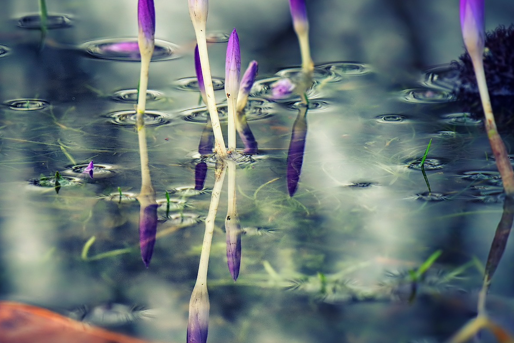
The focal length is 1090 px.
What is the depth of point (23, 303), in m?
0.331
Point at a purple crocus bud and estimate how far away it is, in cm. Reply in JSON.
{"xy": [473, 3], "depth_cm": 37.4}
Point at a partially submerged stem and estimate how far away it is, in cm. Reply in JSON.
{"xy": [493, 131], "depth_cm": 38.7}
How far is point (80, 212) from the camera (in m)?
0.380
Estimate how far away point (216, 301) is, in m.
0.335
